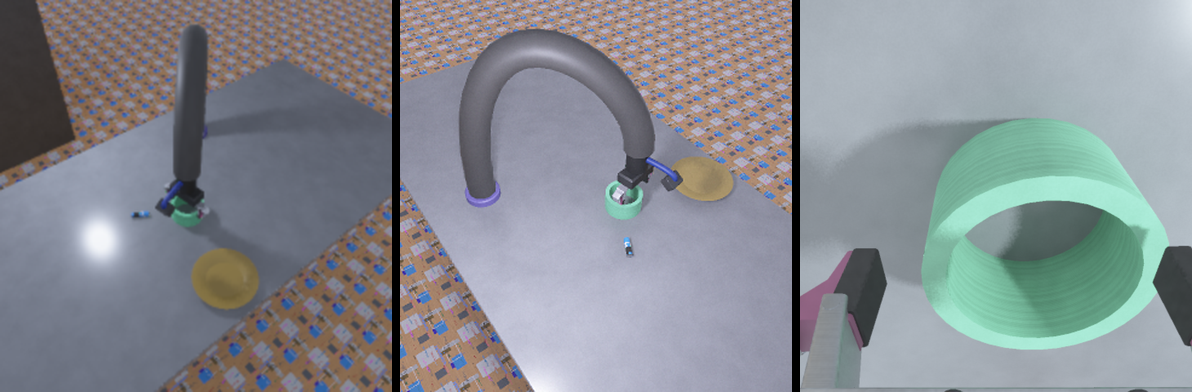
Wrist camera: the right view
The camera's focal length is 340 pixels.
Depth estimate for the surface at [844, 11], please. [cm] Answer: Close to 12.2 centimetres.
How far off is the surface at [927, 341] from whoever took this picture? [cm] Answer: It's 23.6 centimetres away.
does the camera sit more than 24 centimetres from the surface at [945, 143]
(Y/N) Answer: N
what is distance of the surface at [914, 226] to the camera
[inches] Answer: Depth: 7.0 inches.
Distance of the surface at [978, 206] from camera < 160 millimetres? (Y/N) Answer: Y
